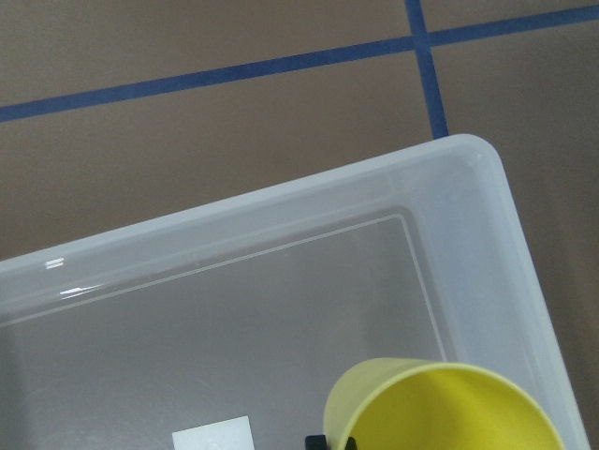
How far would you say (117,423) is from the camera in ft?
0.825

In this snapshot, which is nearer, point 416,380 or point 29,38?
point 416,380

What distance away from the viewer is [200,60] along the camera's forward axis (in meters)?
0.275

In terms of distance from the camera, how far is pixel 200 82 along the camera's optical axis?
27.4 centimetres

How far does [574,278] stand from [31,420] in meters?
0.331

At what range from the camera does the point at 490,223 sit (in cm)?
17.4

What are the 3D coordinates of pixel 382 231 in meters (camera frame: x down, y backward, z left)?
(0.002, -0.262, -0.050)

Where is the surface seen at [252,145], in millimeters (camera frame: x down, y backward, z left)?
(-51, -269, 30)

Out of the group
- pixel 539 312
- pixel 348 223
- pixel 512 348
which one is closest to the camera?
pixel 539 312

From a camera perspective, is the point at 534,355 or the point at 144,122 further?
the point at 144,122

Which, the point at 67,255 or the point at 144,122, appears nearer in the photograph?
the point at 67,255

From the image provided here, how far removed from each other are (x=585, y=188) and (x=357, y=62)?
0.160m

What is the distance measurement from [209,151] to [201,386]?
14.0cm

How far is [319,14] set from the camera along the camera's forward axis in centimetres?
27.8

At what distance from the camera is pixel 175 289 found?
259 mm

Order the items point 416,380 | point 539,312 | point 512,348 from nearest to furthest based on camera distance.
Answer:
point 539,312, point 512,348, point 416,380

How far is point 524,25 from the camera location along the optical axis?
0.906 feet

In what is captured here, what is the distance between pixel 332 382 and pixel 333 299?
1.89 inches

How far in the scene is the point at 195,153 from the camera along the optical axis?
0.882 feet

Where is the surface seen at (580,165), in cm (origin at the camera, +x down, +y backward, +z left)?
(-3.8, -26.7, -17.3)

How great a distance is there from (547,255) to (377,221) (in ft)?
0.342

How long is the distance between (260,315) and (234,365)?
3.2cm

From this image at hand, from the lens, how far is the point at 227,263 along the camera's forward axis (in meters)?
0.261
